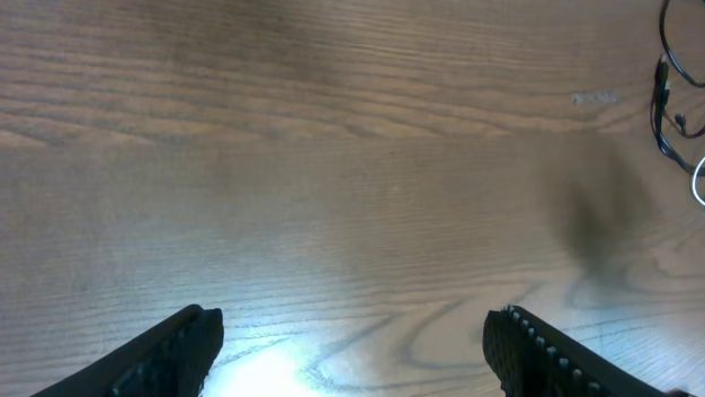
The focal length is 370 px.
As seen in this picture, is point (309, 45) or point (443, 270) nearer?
point (309, 45)

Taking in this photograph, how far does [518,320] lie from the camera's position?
85 mm

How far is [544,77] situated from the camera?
44.2 centimetres

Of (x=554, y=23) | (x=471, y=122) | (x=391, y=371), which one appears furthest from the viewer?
(x=554, y=23)

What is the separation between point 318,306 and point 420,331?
0.117 meters

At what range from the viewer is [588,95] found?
46.7 cm

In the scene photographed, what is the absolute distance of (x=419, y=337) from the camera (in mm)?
383

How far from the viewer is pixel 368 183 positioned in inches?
14.35

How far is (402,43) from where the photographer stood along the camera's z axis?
377 millimetres

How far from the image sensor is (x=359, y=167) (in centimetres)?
36.1

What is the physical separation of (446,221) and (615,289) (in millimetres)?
284

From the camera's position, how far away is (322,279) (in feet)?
1.142

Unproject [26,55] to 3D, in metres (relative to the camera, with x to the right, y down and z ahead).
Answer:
(-0.243, -0.106, 0.272)

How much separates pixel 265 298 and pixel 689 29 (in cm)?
70.7

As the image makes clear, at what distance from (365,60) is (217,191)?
19.0 cm

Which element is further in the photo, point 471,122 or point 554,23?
point 554,23

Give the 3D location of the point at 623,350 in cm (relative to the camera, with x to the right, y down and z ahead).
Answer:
(36.9, 20.6, 49.0)

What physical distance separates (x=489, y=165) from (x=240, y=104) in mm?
274

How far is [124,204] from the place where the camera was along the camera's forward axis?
11.53 inches

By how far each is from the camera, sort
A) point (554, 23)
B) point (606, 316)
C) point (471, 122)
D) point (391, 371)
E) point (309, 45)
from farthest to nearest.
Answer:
1. point (606, 316)
2. point (554, 23)
3. point (471, 122)
4. point (391, 371)
5. point (309, 45)

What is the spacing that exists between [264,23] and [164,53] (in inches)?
3.51

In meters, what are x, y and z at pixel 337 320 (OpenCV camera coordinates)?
(-0.015, 0.118, 0.353)

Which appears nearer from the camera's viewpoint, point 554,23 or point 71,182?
point 71,182
